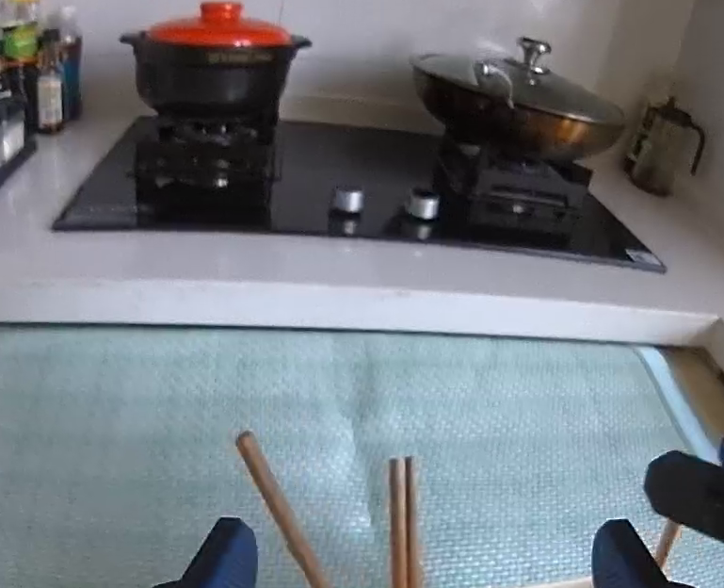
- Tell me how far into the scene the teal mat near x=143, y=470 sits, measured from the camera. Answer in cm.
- around 40.6 centimetres
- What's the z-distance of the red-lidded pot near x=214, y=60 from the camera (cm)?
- around 64.1 centimetres
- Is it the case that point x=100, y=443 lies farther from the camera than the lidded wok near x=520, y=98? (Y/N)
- N
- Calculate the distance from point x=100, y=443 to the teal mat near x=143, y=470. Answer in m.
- around 0.048 metres
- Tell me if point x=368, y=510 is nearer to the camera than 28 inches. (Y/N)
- Y
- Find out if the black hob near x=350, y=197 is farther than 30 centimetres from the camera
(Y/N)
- Y
